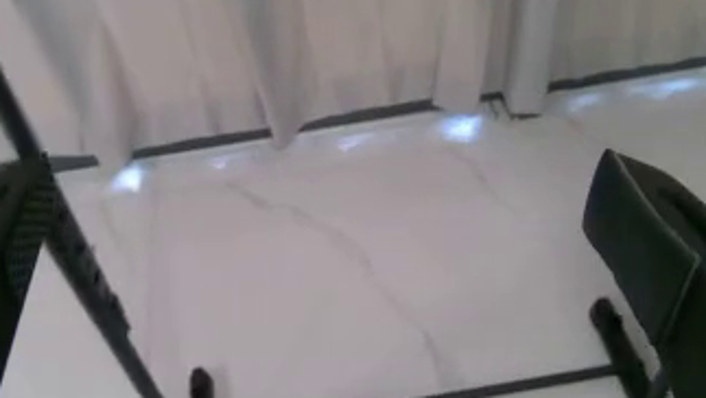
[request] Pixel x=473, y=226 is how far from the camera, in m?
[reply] 1.45
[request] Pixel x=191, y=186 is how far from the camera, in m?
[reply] 1.55
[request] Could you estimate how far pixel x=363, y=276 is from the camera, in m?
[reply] 1.38
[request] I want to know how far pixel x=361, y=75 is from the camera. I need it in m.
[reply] 1.59
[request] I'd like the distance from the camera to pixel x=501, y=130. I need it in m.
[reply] 1.62
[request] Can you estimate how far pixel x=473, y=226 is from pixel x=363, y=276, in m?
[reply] 0.24
